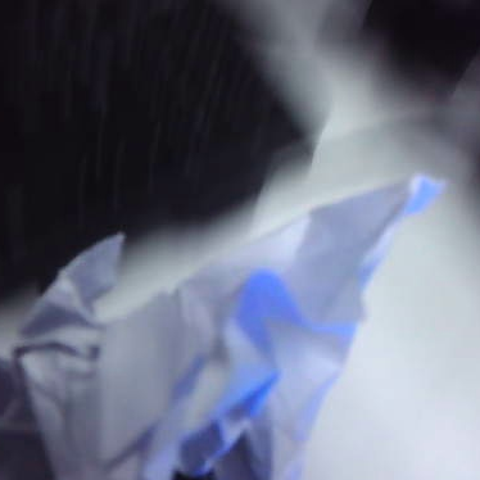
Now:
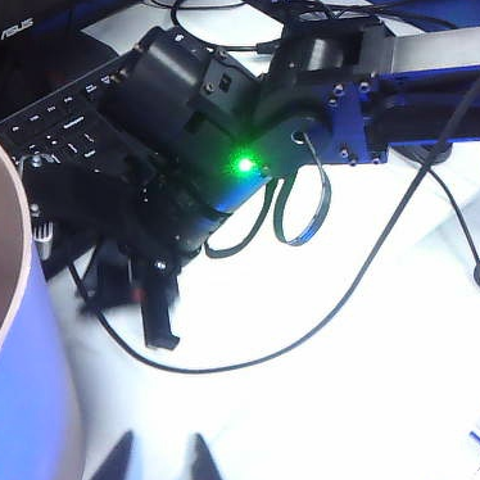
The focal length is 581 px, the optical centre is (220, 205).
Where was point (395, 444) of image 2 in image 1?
out of view
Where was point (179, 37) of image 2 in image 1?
moved
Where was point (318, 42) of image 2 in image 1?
moved
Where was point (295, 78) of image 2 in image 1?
moved
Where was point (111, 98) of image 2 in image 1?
moved
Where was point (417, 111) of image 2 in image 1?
moved
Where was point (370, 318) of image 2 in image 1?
out of view
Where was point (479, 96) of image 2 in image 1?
moved
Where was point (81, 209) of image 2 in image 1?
moved
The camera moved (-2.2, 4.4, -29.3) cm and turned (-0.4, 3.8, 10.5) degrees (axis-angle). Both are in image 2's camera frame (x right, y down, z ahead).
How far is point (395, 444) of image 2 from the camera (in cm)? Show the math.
Same point in image 1: out of view, so can't triangulate
Depth by eye ≈ 44.5 cm
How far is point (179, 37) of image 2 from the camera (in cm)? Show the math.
Same point in image 1: it moved, so can't triangulate
Depth by eye ≈ 32.9 cm
